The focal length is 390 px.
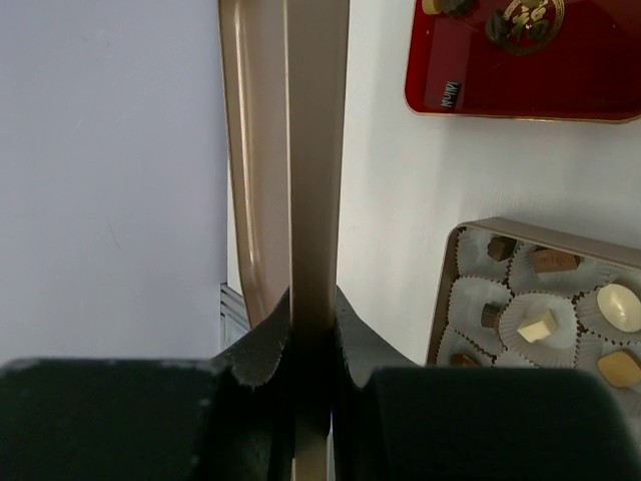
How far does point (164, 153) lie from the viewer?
75.9 centimetres

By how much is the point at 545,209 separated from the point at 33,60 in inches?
28.95

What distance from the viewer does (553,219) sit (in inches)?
14.00

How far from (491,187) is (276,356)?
0.373m

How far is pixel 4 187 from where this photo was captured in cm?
61.4

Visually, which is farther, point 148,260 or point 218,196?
point 218,196

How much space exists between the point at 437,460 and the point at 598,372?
1.281 ft

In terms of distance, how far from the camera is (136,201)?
0.748 meters

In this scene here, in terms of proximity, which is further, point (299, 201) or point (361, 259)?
point (361, 259)

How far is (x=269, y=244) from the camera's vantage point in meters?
0.275

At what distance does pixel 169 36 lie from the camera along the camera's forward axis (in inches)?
28.05

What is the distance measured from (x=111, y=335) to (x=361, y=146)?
0.625 meters

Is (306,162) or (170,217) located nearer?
(306,162)

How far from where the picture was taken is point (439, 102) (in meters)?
0.427

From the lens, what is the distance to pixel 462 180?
421mm

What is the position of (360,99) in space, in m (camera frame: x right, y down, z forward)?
(0.050, -0.185, 0.516)

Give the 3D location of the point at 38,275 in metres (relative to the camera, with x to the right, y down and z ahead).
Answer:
(-0.492, 0.061, 0.673)

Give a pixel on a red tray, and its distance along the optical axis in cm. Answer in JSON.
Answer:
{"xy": [521, 85], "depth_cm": 36.0}
